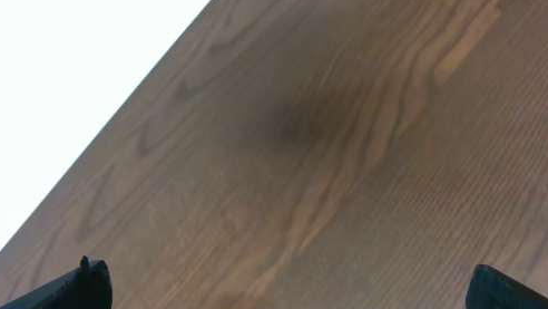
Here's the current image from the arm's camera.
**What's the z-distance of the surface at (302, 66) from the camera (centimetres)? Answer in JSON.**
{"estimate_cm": 43.9}

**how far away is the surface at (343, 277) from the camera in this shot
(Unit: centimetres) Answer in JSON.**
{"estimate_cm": 34.1}

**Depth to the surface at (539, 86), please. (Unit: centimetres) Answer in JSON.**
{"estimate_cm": 32.5}

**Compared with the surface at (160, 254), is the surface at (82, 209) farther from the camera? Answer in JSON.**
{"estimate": true}

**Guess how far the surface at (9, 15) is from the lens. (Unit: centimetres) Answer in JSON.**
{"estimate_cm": 39.4}

